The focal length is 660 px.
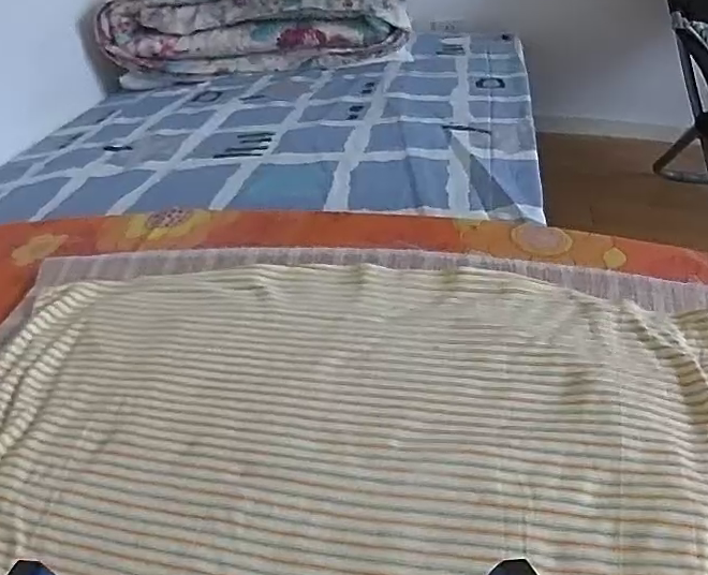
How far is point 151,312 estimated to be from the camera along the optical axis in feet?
1.763

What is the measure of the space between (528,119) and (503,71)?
377 mm

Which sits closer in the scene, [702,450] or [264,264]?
[702,450]

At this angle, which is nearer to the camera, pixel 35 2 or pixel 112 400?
pixel 112 400

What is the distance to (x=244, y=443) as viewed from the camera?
40.3 cm

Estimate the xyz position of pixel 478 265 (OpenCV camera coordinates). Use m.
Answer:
(0.107, -0.020, 0.559)

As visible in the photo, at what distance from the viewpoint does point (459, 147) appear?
0.896 m

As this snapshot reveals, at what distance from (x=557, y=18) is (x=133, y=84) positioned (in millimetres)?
1127

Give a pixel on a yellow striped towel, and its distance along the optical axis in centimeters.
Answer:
(318, 527), 34.5 centimeters

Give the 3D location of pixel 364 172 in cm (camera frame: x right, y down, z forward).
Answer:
(1.5, -15.1, 85.6)

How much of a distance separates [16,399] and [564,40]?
1695mm

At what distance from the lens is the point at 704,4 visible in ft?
4.069

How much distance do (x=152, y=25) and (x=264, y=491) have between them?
4.398 feet

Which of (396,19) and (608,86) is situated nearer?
(396,19)

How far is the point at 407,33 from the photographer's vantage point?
1392 millimetres

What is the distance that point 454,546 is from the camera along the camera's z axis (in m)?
0.330

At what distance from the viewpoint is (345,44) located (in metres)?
1.400

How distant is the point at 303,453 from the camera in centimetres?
39.3
